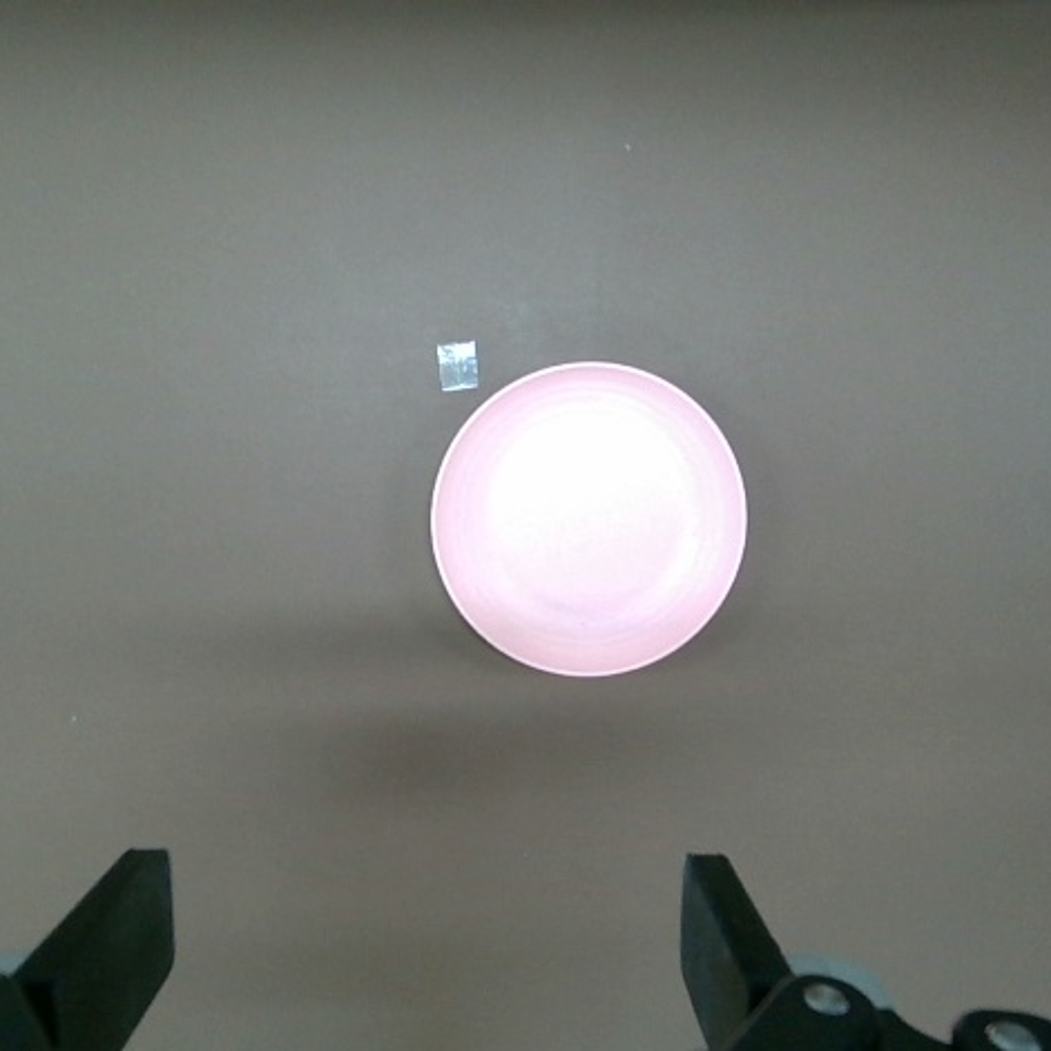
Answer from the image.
The pink plate lies at roughly 555 millimetres from the camera.
The distance from the camera to the small pale scrap comes out to 555 millimetres.
Side to side, the width of the pink plate is about 197 millimetres.
The small pale scrap at (x=456, y=355) and the pink plate at (x=590, y=496) sit about 124 millimetres from each other.
